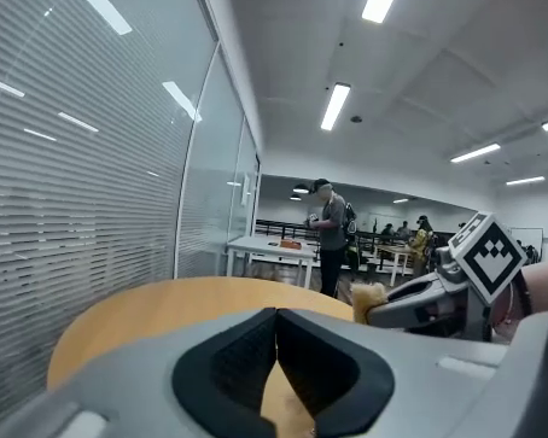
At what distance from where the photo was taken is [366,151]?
4.25 meters

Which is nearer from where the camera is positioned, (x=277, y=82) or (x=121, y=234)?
(x=121, y=234)

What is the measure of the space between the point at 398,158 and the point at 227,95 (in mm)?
4662

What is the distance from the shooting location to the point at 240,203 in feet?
8.90

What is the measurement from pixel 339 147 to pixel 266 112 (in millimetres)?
2003

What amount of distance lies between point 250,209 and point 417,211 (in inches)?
209.32

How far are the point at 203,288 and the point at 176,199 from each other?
0.57 metres

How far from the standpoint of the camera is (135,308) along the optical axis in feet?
1.67

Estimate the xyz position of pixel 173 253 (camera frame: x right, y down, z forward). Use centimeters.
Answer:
(-62.2, 21.7, 103.2)

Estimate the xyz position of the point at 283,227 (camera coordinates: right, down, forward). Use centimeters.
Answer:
(24.5, 23.0, 492.0)

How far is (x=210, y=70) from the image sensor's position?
1.09m

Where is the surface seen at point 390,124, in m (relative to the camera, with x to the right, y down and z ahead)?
(2.946, -2.392, 3.852)

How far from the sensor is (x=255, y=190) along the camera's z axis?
13.359 ft

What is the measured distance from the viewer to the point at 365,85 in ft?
9.25

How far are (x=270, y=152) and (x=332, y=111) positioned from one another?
78.43 inches

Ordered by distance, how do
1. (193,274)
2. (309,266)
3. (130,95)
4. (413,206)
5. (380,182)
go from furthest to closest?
(413,206) > (380,182) > (309,266) > (193,274) > (130,95)

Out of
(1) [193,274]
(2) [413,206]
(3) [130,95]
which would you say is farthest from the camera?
(2) [413,206]

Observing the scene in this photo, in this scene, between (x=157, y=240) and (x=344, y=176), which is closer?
(x=157, y=240)

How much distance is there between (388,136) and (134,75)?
5.34 m

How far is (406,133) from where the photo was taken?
4010 millimetres

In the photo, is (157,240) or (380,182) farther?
(380,182)

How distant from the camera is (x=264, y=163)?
4414 millimetres

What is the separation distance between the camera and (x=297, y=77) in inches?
114.28
